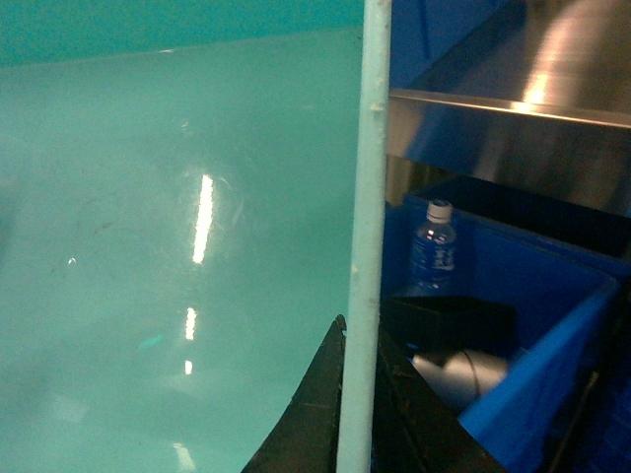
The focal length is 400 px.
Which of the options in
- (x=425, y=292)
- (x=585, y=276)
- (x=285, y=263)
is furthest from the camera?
(x=425, y=292)

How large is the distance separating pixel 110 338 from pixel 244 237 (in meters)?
0.079

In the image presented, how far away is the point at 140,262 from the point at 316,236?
83 mm

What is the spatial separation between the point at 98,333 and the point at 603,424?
0.651 meters

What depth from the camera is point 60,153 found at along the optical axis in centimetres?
19.7

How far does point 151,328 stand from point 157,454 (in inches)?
2.04

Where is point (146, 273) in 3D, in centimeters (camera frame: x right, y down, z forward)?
(-7.9, 1.3, 17.7)

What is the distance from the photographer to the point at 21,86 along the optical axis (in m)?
0.204

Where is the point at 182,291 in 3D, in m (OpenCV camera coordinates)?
(-0.060, 0.020, 0.171)

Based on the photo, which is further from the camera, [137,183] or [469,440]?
[137,183]

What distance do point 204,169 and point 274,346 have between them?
0.083 metres

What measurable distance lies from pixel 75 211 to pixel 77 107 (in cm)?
5.4

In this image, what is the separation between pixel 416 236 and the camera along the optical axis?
0.602 m

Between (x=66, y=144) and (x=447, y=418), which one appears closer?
(x=447, y=418)

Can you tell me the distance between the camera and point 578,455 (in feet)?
1.934

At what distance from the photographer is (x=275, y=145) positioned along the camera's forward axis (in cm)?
16.8

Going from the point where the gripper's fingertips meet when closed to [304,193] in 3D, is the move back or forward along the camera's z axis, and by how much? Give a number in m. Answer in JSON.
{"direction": "forward", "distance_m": 0.062}

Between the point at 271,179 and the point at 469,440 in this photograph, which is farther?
the point at 271,179

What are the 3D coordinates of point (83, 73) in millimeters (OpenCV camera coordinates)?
(-121, -87, 199)

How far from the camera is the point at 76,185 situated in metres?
0.193

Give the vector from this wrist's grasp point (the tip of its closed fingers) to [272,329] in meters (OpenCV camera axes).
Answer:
(-0.029, 0.011, 0.057)

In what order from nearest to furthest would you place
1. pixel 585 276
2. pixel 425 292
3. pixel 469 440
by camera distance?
1. pixel 469 440
2. pixel 585 276
3. pixel 425 292

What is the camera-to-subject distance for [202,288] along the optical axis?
169 mm

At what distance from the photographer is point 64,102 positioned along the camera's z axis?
0.199 m

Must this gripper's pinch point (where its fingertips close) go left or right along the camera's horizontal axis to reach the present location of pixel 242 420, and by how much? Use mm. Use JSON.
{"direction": "left", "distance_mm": 41}

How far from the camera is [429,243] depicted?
0.585 metres

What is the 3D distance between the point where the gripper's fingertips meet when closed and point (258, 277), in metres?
0.072
